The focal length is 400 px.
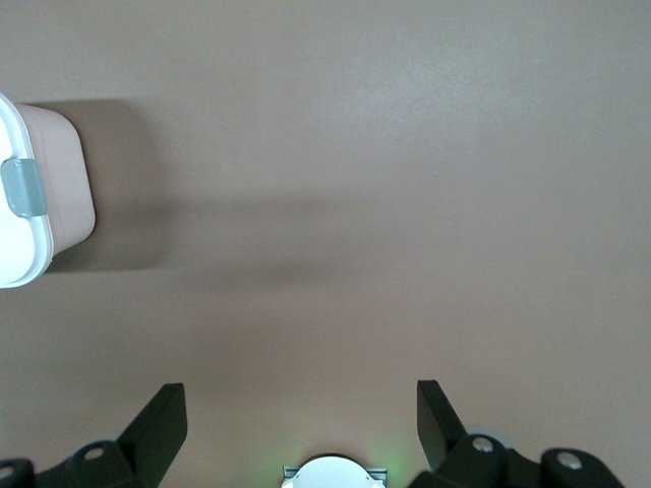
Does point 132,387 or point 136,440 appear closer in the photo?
point 136,440

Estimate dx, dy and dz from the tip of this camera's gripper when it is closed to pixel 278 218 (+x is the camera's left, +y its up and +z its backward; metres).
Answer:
(0.063, 0.101, -0.423)

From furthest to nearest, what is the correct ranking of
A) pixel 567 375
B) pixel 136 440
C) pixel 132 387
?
1. pixel 132 387
2. pixel 567 375
3. pixel 136 440

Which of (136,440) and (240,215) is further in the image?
(240,215)

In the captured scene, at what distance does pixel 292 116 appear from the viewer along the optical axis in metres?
0.548

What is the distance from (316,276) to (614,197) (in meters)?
0.440

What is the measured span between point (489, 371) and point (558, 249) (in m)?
0.220

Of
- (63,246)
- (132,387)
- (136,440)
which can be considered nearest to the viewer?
(136,440)

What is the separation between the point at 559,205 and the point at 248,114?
0.460 meters

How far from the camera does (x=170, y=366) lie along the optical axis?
66.6 centimetres

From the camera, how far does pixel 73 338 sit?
0.665 m

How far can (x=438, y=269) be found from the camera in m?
0.593

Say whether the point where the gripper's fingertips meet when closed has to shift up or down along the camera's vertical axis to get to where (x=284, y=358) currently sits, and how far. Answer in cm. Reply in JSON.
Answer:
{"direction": "down", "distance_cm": 12.6}

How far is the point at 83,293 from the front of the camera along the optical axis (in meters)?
0.641

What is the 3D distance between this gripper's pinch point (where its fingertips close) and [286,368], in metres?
0.514

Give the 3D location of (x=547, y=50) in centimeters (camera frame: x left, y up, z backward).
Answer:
(-28.5, 25.4, -50.5)

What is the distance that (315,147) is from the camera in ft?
1.828

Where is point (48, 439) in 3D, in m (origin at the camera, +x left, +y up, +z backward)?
(0.520, -0.361, -0.725)

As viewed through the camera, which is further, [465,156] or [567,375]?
[567,375]

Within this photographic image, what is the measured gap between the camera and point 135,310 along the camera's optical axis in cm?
64.3

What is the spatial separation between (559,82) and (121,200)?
64.2cm

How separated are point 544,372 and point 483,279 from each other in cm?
19.4

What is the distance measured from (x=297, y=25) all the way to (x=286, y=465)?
0.714 meters

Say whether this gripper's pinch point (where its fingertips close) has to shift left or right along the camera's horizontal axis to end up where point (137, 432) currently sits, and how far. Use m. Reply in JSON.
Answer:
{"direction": "left", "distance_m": 0.045}

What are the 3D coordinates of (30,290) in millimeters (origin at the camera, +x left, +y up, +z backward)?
(494, -74, -646)

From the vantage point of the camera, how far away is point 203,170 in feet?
1.889

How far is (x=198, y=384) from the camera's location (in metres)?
0.673
